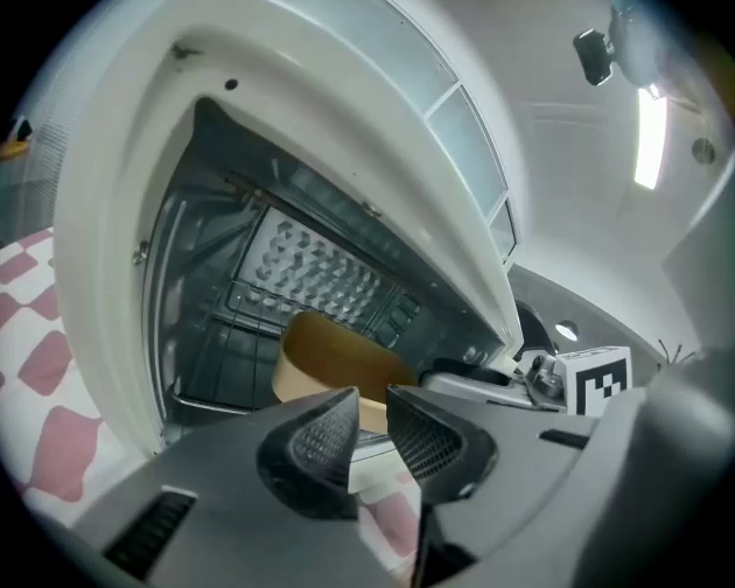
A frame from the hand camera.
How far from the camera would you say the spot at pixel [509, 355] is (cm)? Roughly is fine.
21cm

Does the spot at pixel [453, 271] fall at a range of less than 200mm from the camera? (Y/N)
Y

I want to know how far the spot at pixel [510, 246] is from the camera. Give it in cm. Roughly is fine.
180cm

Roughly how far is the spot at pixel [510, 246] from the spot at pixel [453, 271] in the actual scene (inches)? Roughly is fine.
99in

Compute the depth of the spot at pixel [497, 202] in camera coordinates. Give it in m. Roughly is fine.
1.30m

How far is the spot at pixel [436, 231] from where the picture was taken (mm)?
61mm

